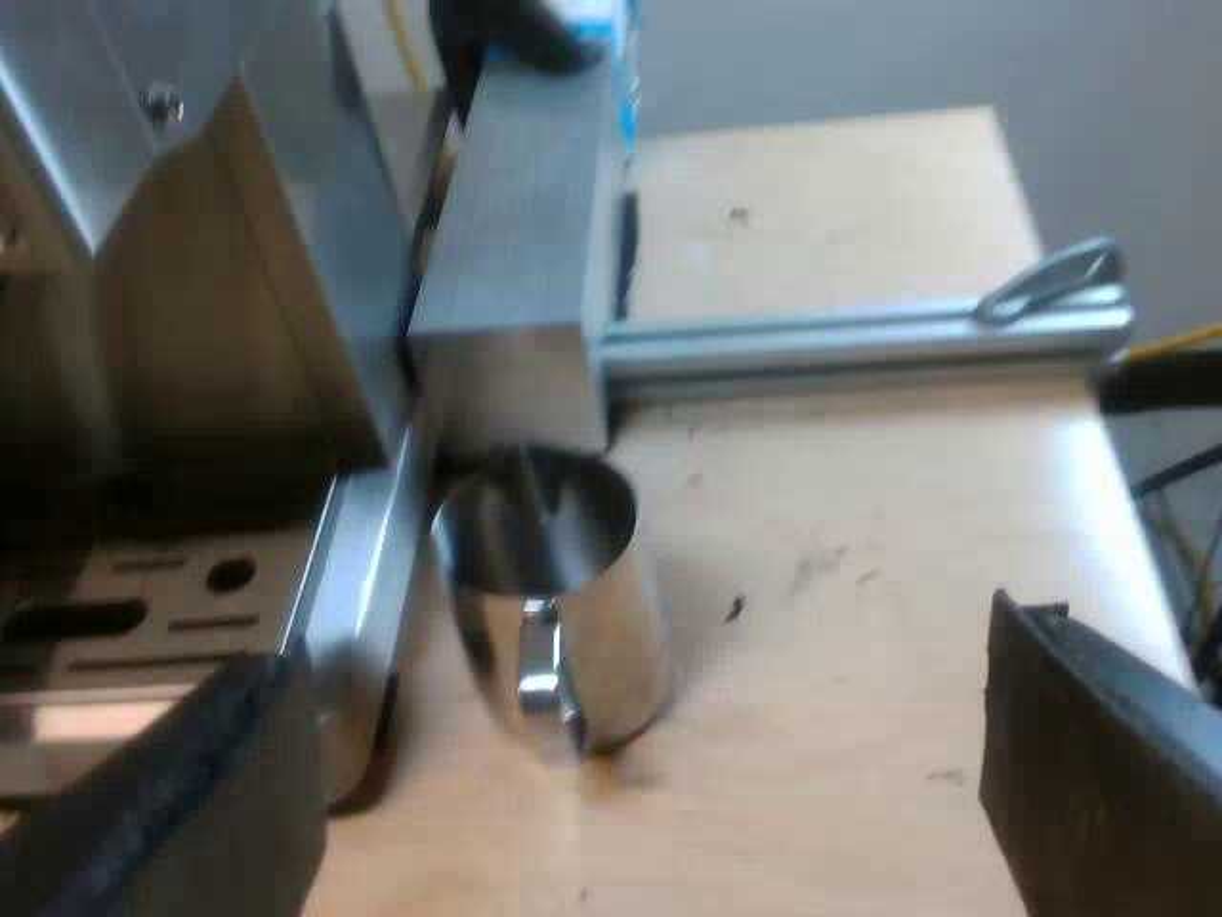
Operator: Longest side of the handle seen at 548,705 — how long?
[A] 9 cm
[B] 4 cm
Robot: B
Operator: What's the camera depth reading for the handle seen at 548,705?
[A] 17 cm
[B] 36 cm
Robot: B
